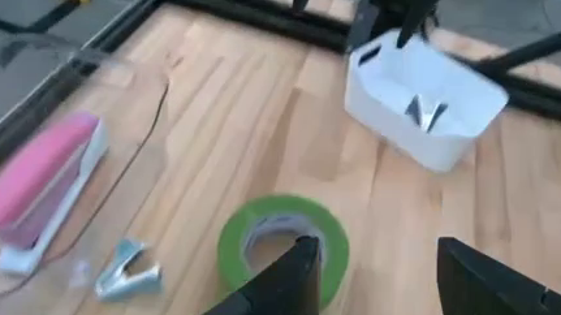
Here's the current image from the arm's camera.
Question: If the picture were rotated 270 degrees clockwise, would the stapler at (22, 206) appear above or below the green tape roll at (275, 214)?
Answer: below

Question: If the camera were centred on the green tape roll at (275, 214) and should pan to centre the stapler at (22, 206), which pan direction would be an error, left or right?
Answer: right

